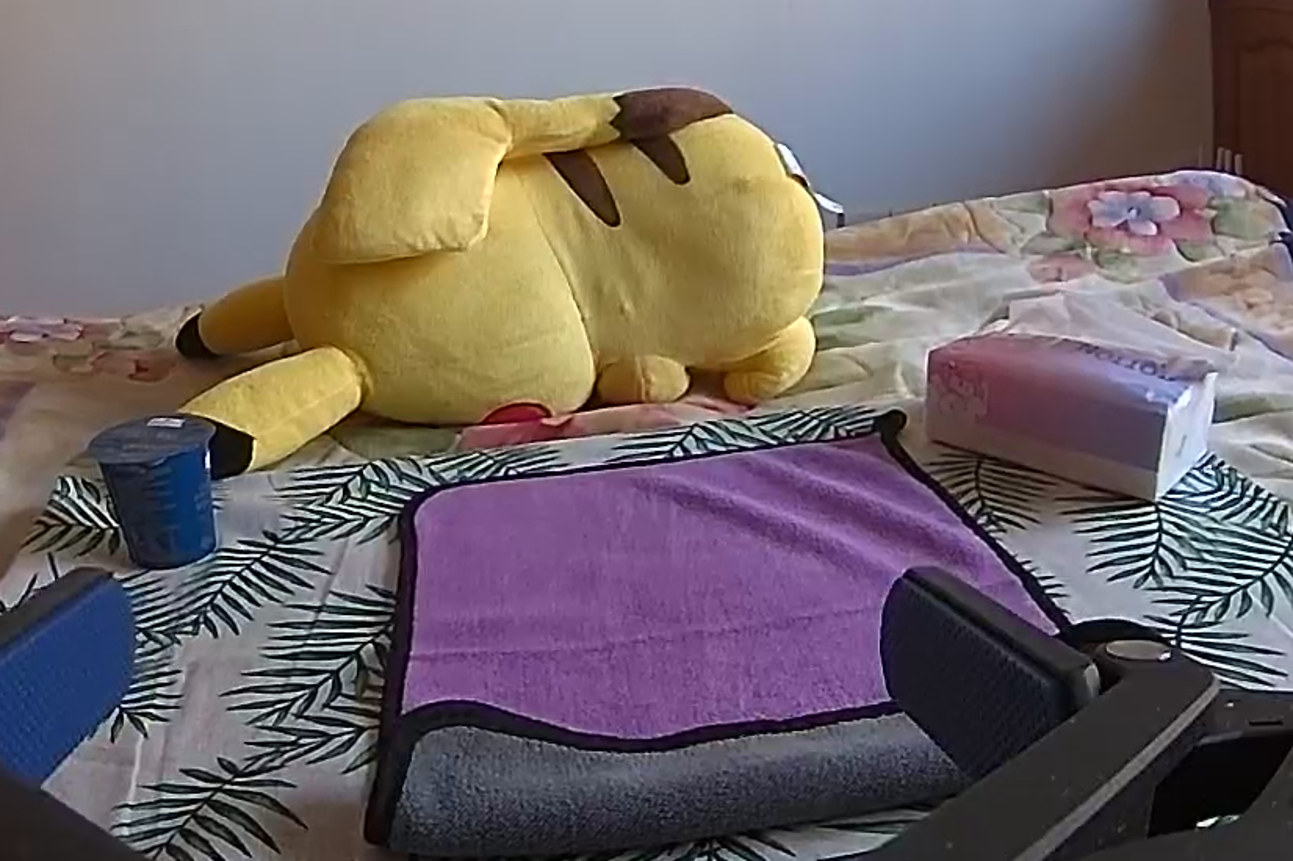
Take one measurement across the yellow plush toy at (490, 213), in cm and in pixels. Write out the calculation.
True size ≈ 21.2 cm
Endpoints: (476, 99), (515, 403)
Apparent size = √((515 − 476)² + (403 − 99)²) = 306 px
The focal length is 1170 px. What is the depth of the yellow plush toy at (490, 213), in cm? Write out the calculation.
Depth = focal length × true size / apparent size = 1170 × 21.2 / 306 = 81.1 cm
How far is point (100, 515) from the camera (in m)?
0.641
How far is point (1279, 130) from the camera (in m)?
1.615
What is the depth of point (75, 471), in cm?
73.0
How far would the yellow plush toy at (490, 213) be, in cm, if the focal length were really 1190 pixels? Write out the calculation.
Depth = focal length × true size / apparent size = 1190 × 21.2 / 306 = 82.4 cm
